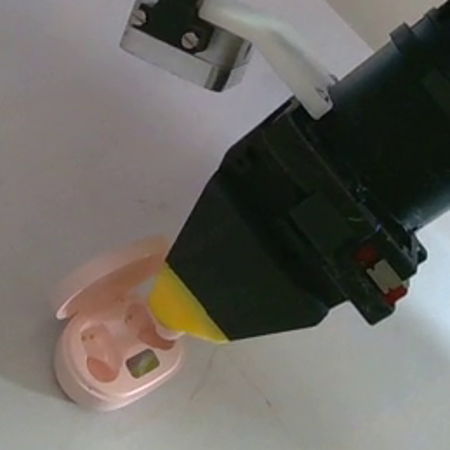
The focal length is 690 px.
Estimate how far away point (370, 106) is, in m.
0.21
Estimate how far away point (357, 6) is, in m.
0.79
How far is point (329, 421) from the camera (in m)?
0.33
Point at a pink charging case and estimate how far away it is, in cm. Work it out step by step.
Pixel: (115, 355)
Edge pixels: (104, 256), (125, 404)
Apparent size = √((125 - 104)² + (404 - 256)²) = 149 px
True size ≈ 5.7 cm
Depth = focal length × true size / apparent size = 690 × 5.7 / 149 = 26.4 cm
